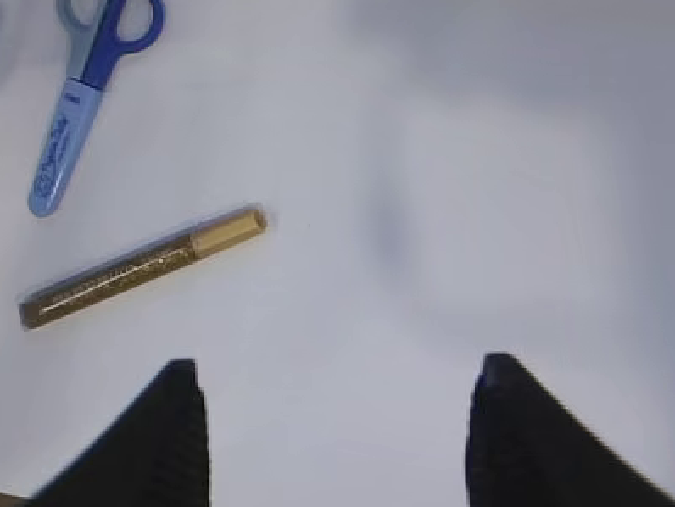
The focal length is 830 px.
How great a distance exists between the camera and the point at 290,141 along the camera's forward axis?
0.377m

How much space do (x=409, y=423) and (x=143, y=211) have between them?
0.520 feet

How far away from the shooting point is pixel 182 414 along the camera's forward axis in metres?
0.102

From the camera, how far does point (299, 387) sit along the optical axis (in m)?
0.384

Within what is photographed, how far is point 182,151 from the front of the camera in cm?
39.0

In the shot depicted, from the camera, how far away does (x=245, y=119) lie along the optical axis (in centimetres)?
38.1

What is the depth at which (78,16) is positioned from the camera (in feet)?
1.305

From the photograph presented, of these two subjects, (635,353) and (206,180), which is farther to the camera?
(206,180)

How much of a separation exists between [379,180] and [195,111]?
0.307 feet

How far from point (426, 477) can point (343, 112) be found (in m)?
0.165

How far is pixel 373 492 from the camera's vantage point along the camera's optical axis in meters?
0.379

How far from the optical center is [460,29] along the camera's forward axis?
0.354 m

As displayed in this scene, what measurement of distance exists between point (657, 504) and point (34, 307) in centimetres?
36.8

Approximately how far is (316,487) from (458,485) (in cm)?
6.5

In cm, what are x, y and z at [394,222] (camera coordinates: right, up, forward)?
(2.5, 1.4, 36.8)

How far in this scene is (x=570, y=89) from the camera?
1.130 ft

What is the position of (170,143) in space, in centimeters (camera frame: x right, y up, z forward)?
(-7.9, 5.2, 39.1)

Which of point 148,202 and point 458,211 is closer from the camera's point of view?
point 458,211

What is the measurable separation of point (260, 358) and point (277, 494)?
0.204ft

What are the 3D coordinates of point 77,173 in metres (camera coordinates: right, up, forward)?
(-0.127, 0.039, 0.405)
